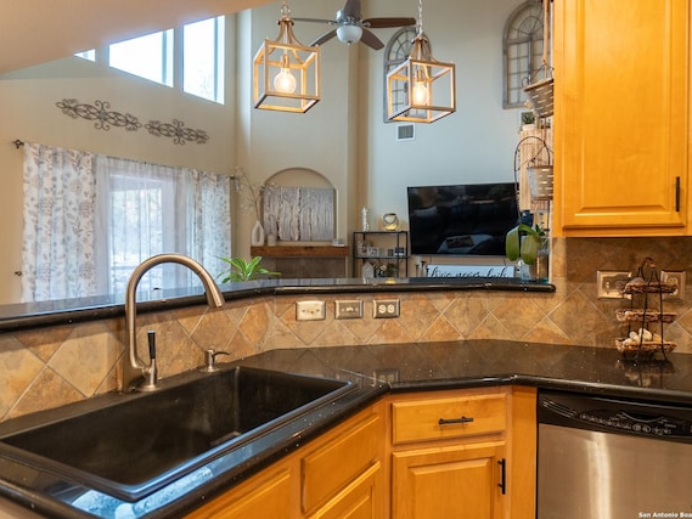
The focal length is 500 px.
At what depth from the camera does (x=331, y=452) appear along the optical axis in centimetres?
119

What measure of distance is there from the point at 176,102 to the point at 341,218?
2484 mm

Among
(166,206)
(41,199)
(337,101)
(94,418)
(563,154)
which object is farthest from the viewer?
(337,101)

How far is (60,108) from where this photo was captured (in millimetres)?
4708

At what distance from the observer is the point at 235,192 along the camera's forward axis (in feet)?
22.2

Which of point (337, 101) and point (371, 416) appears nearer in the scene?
point (371, 416)

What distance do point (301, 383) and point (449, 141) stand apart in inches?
222

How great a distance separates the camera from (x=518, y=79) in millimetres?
6239

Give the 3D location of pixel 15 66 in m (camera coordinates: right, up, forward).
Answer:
(-2.43, 1.42, 3.70)

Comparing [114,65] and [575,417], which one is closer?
[575,417]

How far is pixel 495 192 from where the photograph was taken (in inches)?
243

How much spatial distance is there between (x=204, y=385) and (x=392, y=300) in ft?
2.71

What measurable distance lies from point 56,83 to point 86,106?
0.32 metres

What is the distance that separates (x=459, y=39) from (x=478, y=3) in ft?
1.62

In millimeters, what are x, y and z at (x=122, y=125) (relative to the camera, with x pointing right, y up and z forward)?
(-2342, 1401, 5261)

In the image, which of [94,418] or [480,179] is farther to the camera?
[480,179]

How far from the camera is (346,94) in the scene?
683 centimetres

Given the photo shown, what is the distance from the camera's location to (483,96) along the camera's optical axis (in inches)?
252

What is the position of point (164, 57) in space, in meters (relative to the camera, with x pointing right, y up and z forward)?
(-2.12, 2.37, 5.88)

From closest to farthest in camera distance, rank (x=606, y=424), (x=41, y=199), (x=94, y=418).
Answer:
(x=94, y=418)
(x=606, y=424)
(x=41, y=199)

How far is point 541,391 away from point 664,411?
325 mm

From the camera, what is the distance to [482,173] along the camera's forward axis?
641cm

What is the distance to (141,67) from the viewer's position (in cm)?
559
